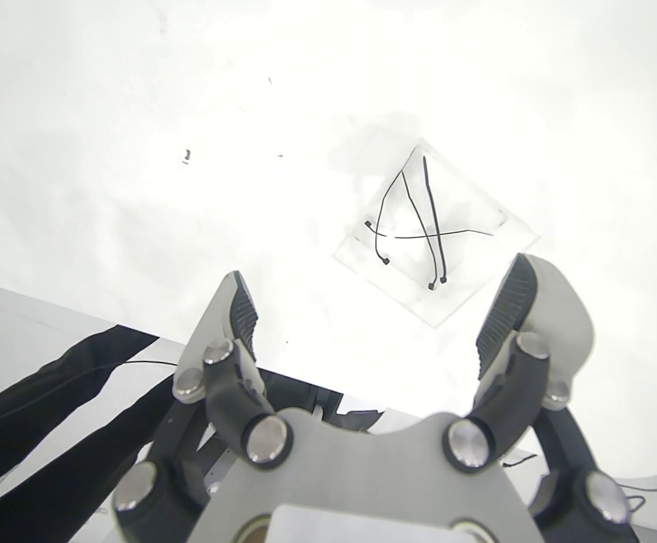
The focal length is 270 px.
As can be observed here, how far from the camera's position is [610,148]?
13.3cm

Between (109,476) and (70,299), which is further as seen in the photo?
(109,476)

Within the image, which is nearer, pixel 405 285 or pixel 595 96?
pixel 595 96

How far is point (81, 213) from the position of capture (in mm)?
280

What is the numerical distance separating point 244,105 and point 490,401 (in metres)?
0.221

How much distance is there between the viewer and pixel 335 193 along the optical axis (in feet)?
0.657

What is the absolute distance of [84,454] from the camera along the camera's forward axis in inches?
33.30

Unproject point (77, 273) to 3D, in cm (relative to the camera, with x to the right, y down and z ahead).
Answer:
(-25.4, -0.1, 32.1)

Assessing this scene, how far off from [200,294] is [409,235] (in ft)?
0.704

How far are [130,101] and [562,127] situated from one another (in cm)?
30.1

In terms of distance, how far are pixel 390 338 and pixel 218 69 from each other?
0.821 feet

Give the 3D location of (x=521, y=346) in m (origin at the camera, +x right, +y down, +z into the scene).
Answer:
(0.054, 0.021, 0.067)

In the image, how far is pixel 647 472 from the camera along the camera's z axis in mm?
239

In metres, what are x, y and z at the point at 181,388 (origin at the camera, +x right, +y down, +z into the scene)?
(-0.041, 0.033, 0.087)

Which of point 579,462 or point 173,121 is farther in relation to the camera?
point 173,121

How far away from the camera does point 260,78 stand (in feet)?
0.586

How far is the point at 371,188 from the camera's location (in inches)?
7.48

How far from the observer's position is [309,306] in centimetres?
25.8

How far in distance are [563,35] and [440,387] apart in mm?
287

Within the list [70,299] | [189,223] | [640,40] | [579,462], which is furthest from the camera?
[70,299]

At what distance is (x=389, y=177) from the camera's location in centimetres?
18.2

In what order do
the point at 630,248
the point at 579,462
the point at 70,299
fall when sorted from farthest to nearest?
the point at 70,299 → the point at 630,248 → the point at 579,462

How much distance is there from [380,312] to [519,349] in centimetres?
17.2
